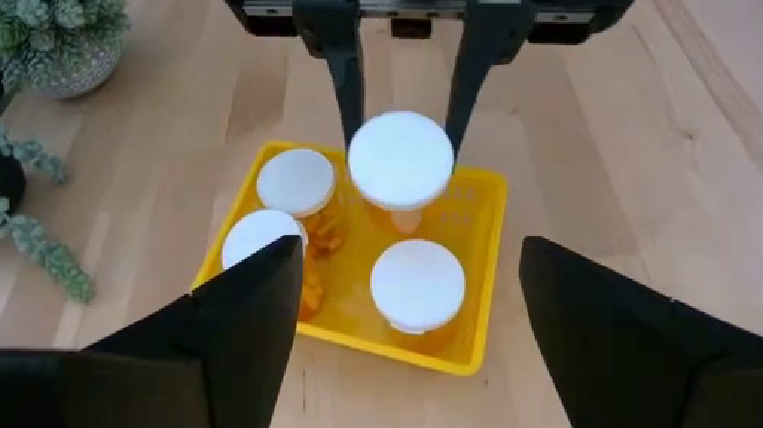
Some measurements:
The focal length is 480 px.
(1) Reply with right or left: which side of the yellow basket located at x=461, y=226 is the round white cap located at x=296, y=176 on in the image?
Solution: Left.
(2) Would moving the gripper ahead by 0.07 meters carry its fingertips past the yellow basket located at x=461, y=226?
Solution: No.
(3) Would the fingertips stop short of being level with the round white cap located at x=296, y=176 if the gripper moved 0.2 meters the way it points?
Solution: No.
